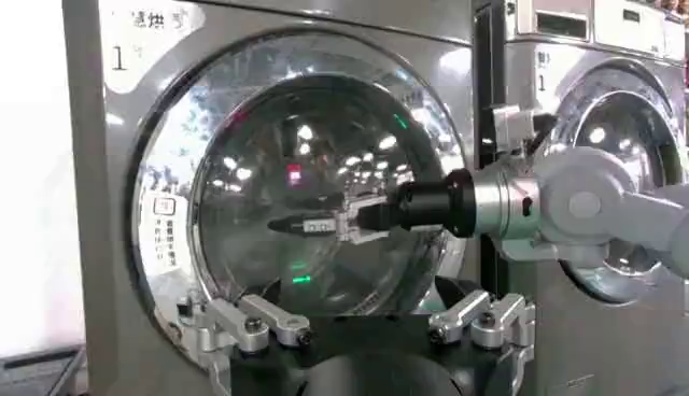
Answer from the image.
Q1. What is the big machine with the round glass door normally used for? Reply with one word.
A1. Laundry

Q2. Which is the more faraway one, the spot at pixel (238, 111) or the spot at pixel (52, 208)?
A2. The spot at pixel (52, 208) is more distant.

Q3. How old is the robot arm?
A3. Can't tell from the photo.

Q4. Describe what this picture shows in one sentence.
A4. A light-coloured robot arm with a dark gripper reaches in front of the round glass door of a large grey machine, with a similar machine to the right.

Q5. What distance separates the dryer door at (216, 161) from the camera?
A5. 53.0 cm from the camera.

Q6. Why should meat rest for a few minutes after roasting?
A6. Resting helps the meat keep more of its juices when it is cut.

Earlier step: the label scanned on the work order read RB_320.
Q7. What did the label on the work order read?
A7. RB_320

